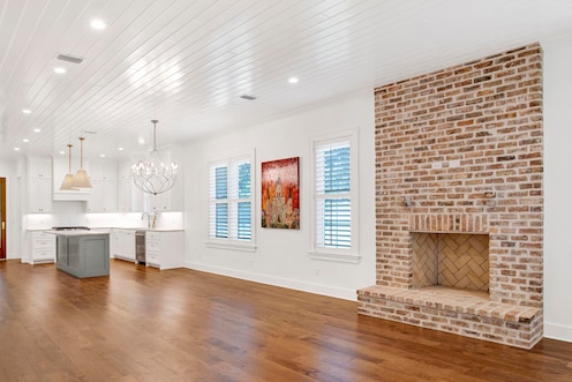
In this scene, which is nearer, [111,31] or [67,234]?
[111,31]

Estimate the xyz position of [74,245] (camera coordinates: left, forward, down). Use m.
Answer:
(4.32, 8.17, 1.11)

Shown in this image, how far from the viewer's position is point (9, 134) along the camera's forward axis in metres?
7.86

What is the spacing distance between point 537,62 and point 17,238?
40.7 ft

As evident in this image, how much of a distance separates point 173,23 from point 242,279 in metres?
5.07

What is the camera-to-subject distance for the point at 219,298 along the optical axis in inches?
236

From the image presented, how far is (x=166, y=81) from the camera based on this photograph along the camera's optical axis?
16.4ft

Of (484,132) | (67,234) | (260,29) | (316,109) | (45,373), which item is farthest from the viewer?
(67,234)

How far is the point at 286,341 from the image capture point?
406cm

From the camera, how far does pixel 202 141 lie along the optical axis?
8847mm

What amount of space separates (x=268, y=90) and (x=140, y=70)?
1666mm

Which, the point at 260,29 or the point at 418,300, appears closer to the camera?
the point at 260,29

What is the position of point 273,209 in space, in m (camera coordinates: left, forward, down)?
(0.21, 7.04, 0.32)

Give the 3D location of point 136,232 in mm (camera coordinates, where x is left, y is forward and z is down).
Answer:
(3723, 10058, 1036)

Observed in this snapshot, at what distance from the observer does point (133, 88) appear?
205 inches

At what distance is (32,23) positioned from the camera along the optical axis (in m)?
3.41

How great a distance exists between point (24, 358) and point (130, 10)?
10.2ft

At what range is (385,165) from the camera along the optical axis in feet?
17.9

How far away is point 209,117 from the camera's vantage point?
6933 millimetres

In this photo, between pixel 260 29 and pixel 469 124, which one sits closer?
pixel 260 29

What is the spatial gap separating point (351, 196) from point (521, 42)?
2652 mm

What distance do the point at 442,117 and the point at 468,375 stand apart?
286 cm

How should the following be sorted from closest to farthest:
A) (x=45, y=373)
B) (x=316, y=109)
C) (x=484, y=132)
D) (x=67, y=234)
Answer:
(x=45, y=373) → (x=484, y=132) → (x=316, y=109) → (x=67, y=234)
